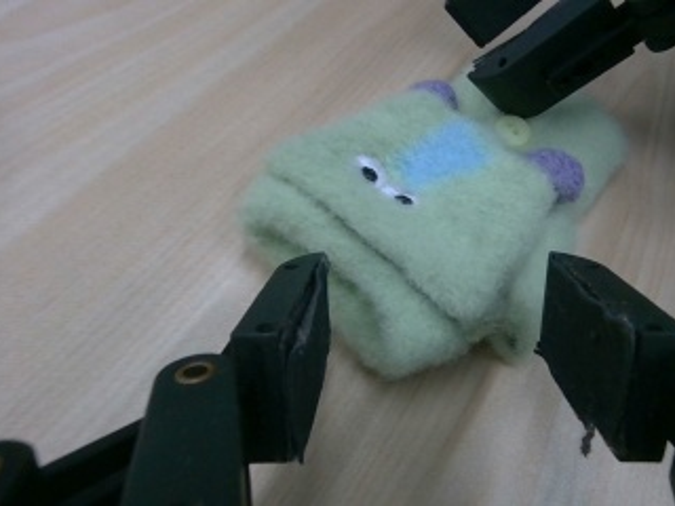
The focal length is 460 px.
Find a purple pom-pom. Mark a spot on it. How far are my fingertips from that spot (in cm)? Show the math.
Where the fingertips would meet: pixel (439, 283), depth: about 11.4 cm
Purple pom-pom: pixel (557, 163), depth: about 13.4 cm
Forward = object depth - fingertip depth = 13.4 - 11.4 = 2.0 cm
Right of the fingertips: about 3.6 cm
Down from the fingertips: about -3.4 cm
Straight-line distance = sqrt(forward^2 + right^2 + down^2) = sqrt(2.0^2 + 3.6^2 + (-3.4)^2) = 5.3 cm
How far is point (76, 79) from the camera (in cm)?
14.1
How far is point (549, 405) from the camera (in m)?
0.118
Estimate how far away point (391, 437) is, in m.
0.107
